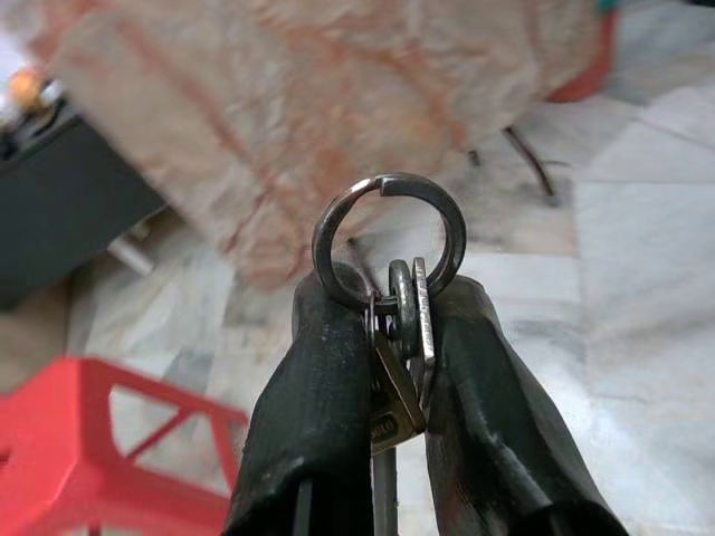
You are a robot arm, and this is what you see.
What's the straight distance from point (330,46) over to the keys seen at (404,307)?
In the real scene, point (330,46) and the keys seen at (404,307) are separated by 705 millimeters, point to point.
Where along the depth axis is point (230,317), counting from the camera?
Looking through the camera, point (230,317) is about 1215 millimeters away.
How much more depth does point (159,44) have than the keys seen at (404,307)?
Along the optical axis, point (159,44) is offset behind the keys seen at (404,307) by 522 millimeters.
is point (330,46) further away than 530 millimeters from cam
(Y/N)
Y
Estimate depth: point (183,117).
Point (183,117) sits 659 millimeters from the camera.
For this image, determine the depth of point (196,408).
Point (196,408) appears at a camera distance of 882 millimeters.
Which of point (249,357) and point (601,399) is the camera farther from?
Measured from the camera, the farther of point (249,357) and point (601,399) is point (249,357).
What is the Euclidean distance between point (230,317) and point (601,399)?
distance from point (230,317) to point (601,399) is roughly 887 millimeters
